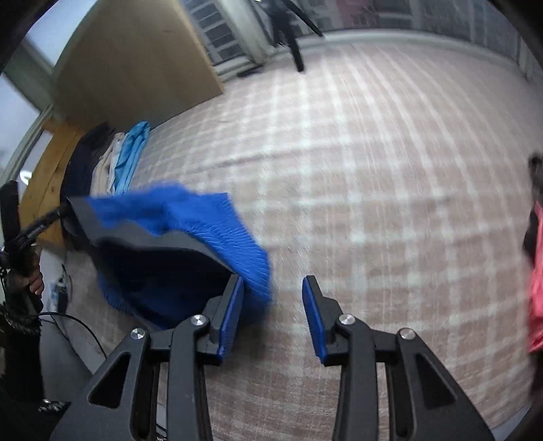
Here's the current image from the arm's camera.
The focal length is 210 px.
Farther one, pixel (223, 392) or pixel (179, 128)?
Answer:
pixel (179, 128)
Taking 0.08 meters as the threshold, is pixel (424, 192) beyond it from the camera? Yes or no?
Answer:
yes
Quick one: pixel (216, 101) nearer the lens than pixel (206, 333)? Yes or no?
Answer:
no
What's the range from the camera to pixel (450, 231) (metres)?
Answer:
0.155
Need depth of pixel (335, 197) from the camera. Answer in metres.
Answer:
0.219
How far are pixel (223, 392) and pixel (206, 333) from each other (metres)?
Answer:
0.171
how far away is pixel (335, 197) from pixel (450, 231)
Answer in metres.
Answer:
0.135
